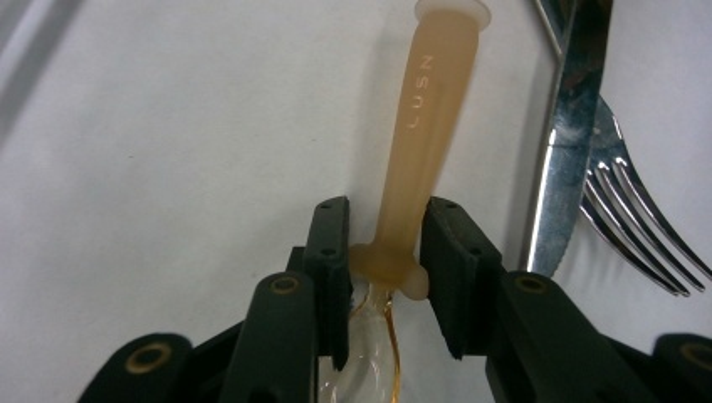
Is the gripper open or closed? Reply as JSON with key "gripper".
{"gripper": "closed"}
Is the spot at pixel <392, 247> further back in the scene than the spot at pixel <281, 111>? Answer yes or no.
no
Find the distance between the amber spoon located at <425, 126> and the camera. In cm, please.
about 9.4 cm
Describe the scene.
A tan utensil-like object with a lettered handle and a clear lower end sits between two black gripper jaws, above a plain white surface. To the right, a shiny metal knife lies across a metal fork.
